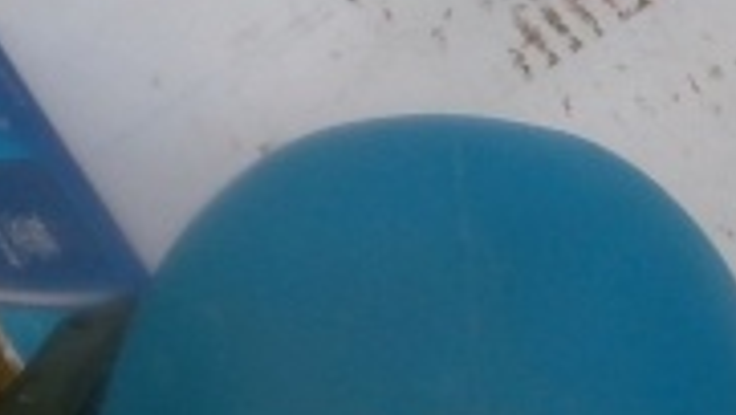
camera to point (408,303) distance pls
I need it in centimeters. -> 7.7 centimeters
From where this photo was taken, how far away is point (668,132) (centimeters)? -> 38.5 centimeters
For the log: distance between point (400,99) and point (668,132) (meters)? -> 0.113 meters
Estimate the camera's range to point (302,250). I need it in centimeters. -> 8.1 centimeters
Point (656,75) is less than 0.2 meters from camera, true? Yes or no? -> no
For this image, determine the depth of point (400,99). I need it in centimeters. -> 38.9 centimeters
